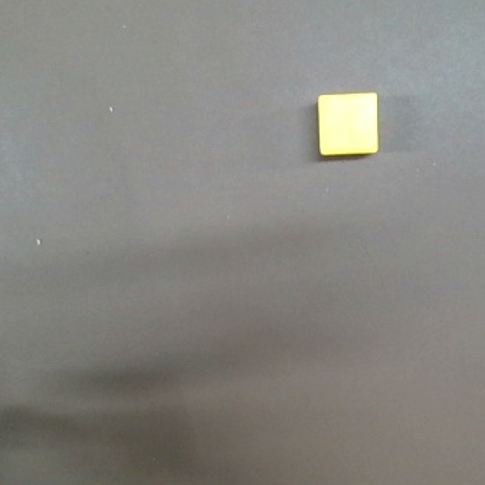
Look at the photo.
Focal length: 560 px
Query: In the real world, how wide is the block near column 350, row 124? Give it in inches. Leave out the unit.
Result: 2.0
Query: Can you tell how far the block near column 350, row 124 is from the camera? Give it in inches. Leave out the unit.
Result: 19.3
